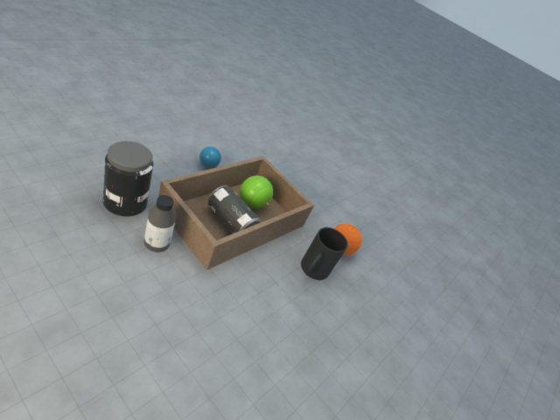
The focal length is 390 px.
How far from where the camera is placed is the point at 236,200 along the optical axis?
2.842 feet

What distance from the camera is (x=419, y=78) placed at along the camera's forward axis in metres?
2.326

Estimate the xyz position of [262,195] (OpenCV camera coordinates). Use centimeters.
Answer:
(-4.2, -3.4, 91.5)

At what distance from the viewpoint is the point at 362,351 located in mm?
773

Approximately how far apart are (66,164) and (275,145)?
594 millimetres

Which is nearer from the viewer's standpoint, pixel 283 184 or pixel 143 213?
pixel 143 213

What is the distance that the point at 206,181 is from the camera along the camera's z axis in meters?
0.910

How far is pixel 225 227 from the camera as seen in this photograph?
0.889m

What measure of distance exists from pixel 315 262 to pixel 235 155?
1.501ft

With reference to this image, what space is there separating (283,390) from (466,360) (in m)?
0.444

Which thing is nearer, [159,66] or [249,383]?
[249,383]

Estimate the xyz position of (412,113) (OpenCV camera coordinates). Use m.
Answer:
(0.634, -0.463, 1.851)

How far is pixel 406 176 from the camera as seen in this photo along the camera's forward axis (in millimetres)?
1369

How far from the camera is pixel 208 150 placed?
3.262 feet

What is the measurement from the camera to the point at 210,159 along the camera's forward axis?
992 mm

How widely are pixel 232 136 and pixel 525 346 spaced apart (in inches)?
37.65

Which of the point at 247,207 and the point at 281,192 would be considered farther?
the point at 281,192
